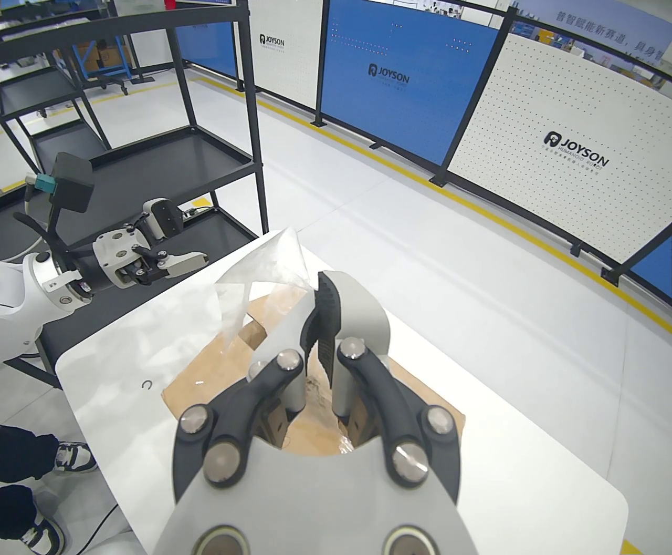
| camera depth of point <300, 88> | 99 in |
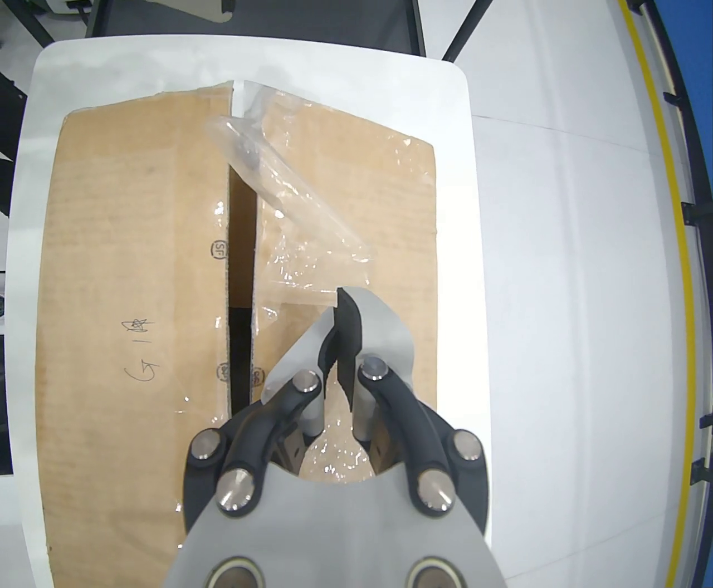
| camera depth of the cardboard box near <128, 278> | 5 in |
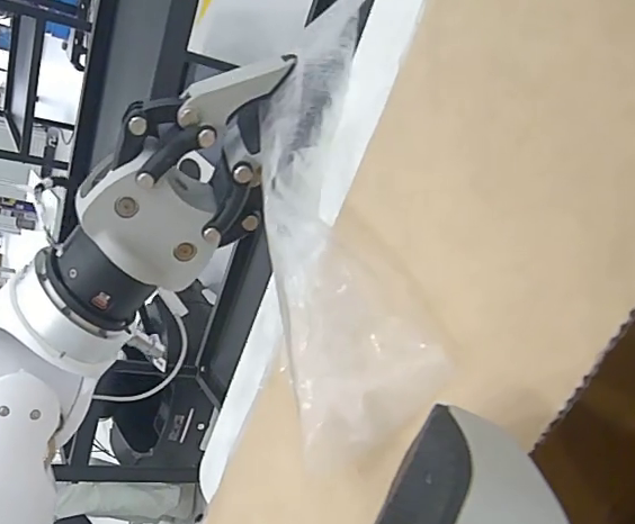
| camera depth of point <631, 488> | 10 in |
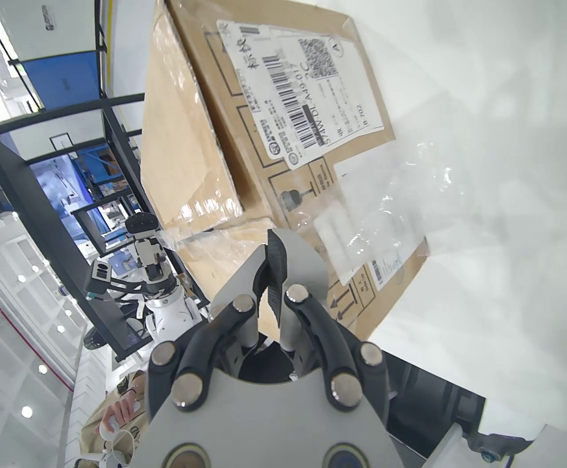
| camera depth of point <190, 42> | 4 in |
